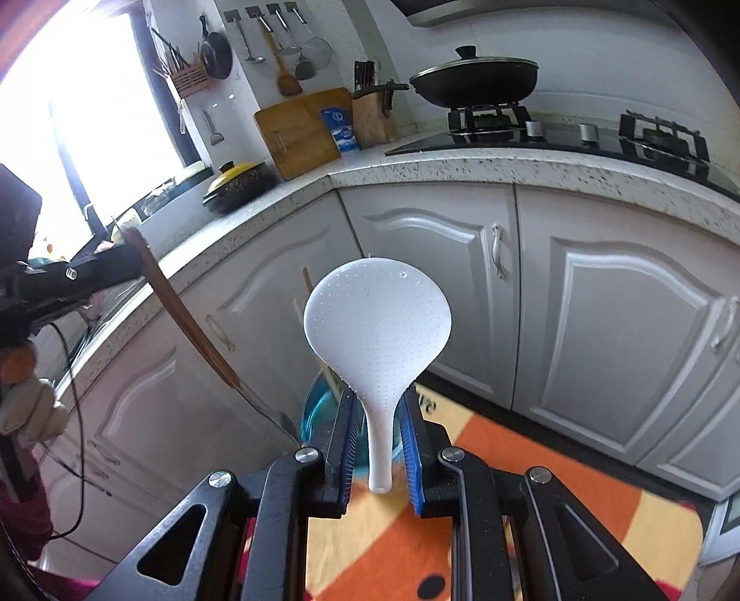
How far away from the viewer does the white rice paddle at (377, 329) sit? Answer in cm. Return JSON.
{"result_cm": 10.0}
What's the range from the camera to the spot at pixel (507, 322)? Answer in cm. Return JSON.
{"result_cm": 56.3}
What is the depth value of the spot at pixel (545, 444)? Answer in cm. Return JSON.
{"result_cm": 65.7}
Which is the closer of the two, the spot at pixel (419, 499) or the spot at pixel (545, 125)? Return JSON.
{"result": "spot at pixel (419, 499)"}
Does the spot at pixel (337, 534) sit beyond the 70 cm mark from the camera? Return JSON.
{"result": false}
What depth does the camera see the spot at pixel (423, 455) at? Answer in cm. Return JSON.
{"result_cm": 7.8}
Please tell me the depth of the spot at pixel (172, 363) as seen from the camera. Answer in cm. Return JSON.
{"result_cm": 51.1}
